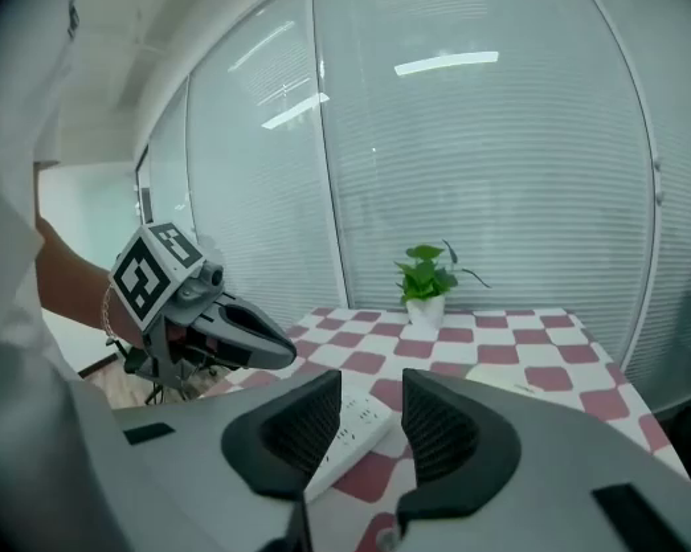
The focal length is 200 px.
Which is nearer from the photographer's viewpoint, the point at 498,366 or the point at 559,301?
the point at 498,366

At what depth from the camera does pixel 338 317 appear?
642 millimetres

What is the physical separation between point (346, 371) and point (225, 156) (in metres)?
1.095

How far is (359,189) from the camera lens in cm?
61.9

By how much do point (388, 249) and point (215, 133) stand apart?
1104 mm

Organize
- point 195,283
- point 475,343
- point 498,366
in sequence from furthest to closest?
point 475,343
point 498,366
point 195,283

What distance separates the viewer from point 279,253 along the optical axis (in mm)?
863

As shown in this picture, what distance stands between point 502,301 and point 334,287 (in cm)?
60.0

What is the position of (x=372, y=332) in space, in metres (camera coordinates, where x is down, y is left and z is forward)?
(0.151, -0.070, 0.514)

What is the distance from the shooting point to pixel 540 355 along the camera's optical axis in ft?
0.883

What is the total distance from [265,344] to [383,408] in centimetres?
18.9

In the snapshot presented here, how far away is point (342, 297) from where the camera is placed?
29.47 inches

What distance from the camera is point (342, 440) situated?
0.217 metres

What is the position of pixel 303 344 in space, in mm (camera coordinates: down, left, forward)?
(181, 112, 516)

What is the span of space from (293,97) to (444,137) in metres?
0.585

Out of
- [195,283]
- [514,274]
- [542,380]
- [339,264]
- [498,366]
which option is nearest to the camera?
[195,283]

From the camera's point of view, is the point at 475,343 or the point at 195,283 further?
the point at 475,343

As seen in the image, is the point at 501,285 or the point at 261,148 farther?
the point at 261,148

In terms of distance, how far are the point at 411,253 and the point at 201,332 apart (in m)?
0.471

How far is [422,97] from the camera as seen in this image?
433mm

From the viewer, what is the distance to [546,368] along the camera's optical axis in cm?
23.8

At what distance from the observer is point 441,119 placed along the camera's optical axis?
434mm

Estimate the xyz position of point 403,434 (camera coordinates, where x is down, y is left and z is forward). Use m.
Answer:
(0.225, -0.074, 0.231)
